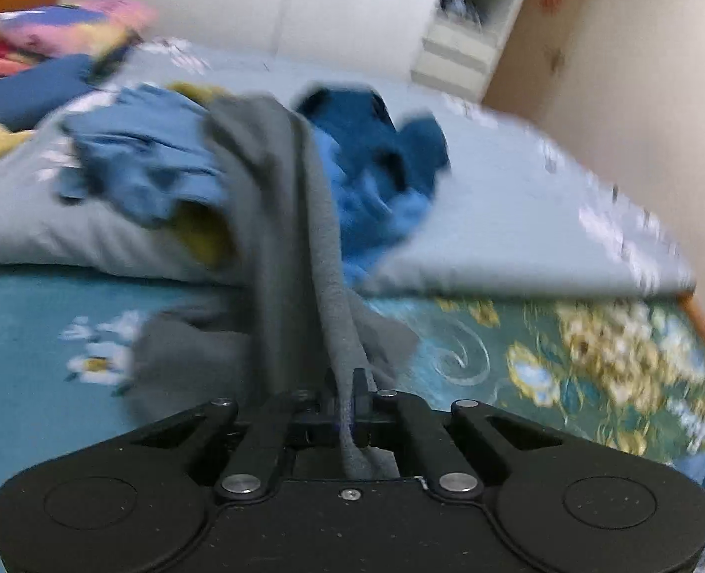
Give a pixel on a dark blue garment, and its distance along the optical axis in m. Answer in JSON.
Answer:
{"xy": [376, 128], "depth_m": 0.477}

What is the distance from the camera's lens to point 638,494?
45 mm

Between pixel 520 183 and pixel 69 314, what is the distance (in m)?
0.777

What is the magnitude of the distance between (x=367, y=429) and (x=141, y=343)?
261mm

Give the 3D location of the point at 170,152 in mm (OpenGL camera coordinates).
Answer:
(-176, 129, -311)

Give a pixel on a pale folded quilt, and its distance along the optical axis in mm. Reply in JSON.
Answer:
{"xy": [496, 232], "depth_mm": 500}

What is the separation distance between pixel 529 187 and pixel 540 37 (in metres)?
2.748

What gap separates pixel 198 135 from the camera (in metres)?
0.357

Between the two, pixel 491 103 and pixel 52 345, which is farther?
pixel 491 103

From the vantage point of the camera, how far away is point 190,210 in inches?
12.20

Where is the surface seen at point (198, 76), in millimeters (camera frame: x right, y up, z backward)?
(-382, 520, -757)

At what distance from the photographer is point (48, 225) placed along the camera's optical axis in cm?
27.5

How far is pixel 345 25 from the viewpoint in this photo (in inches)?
51.35

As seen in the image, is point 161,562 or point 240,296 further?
point 240,296

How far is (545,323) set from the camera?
451 mm

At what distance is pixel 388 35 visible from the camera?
136.5 centimetres

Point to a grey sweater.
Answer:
[287, 232]

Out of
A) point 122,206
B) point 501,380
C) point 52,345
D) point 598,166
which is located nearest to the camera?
point 52,345

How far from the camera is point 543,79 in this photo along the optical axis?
7.778 ft

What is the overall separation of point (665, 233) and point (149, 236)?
4.008 feet
